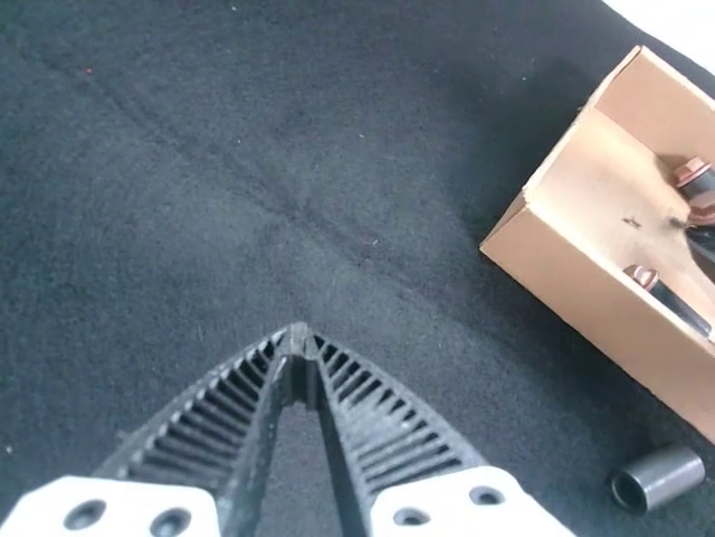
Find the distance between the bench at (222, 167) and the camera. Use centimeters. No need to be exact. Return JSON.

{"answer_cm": 20}

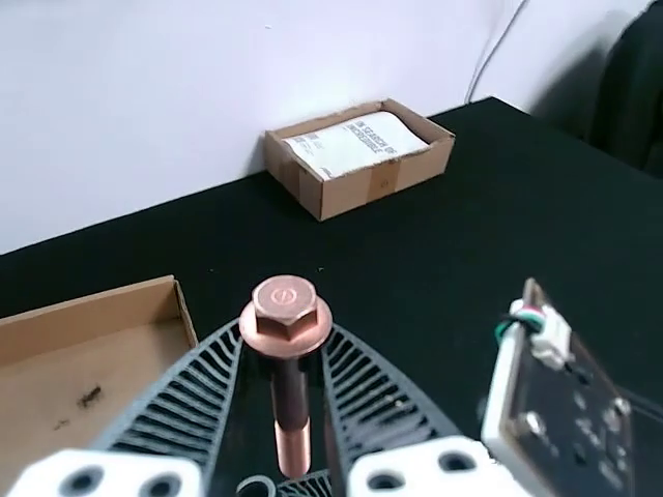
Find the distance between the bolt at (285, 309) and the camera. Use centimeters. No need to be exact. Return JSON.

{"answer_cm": 11}

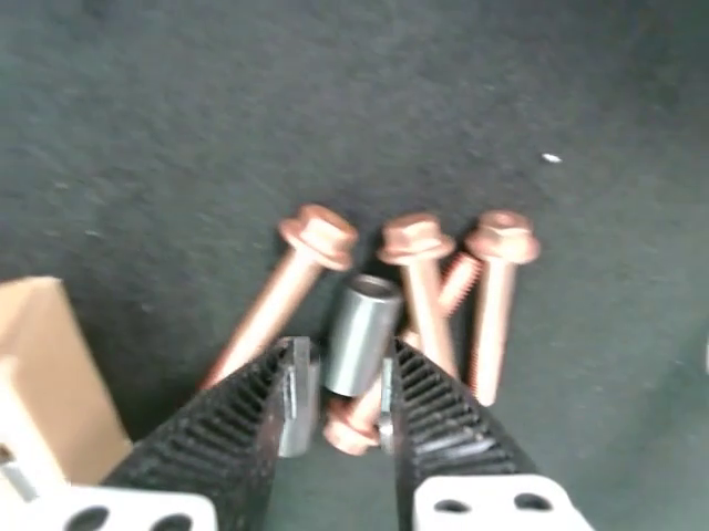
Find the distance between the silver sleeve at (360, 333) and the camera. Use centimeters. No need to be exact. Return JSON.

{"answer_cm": 16}

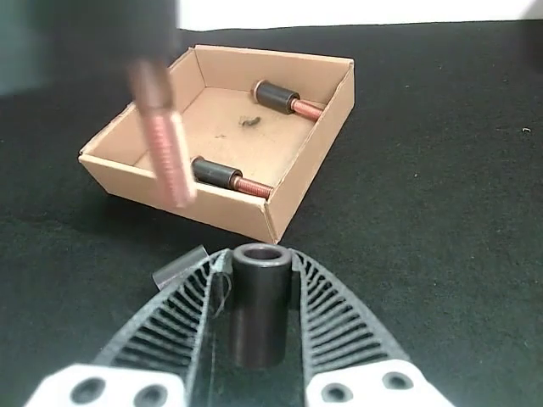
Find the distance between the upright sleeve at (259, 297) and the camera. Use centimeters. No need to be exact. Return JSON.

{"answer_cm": 12}

